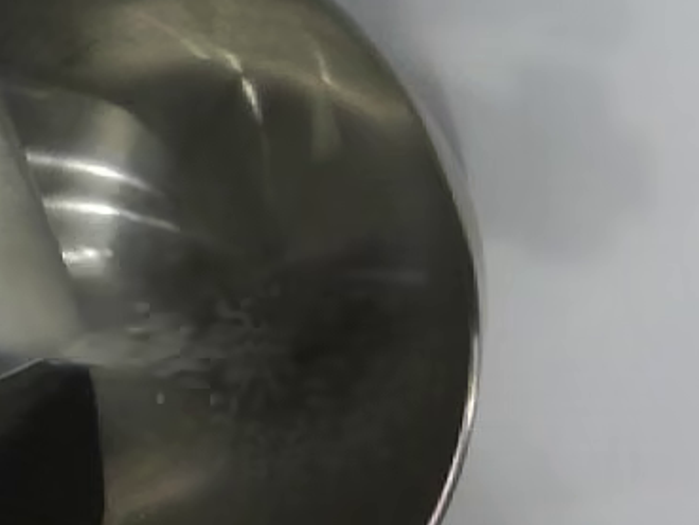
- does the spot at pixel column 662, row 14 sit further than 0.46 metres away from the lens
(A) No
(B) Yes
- A
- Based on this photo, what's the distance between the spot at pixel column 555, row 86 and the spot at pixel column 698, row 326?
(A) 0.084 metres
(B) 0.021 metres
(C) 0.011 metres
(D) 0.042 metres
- A
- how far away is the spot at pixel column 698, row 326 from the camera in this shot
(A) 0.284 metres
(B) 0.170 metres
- A
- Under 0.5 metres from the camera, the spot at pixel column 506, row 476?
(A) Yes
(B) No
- A
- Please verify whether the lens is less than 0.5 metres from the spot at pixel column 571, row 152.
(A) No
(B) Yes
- B
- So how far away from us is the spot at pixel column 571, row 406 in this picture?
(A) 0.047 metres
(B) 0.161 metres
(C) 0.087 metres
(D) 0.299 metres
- D
